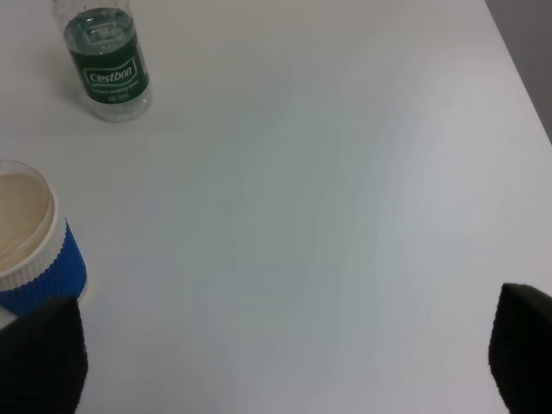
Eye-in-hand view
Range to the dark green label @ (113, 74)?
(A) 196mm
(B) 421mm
B
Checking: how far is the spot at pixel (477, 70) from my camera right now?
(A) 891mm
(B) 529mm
B
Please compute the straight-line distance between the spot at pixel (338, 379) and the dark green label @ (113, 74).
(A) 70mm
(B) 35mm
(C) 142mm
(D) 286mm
D
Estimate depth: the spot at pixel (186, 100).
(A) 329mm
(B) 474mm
B
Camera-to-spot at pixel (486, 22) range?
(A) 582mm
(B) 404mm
A
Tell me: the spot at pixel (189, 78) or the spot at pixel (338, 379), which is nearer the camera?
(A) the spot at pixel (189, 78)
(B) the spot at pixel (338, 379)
B
